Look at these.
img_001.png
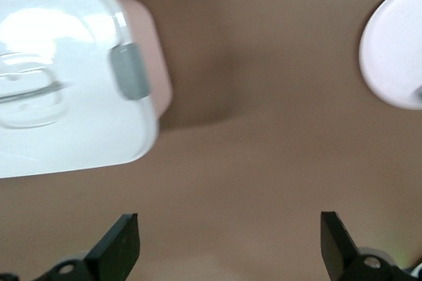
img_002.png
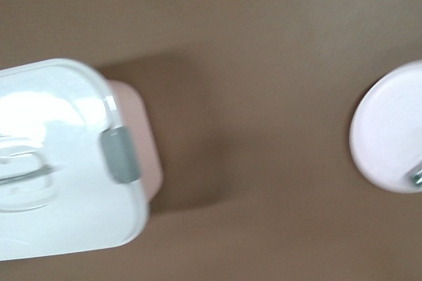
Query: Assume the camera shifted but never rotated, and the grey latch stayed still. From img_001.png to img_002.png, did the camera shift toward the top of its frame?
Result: yes
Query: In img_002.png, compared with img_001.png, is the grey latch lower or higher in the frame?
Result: lower
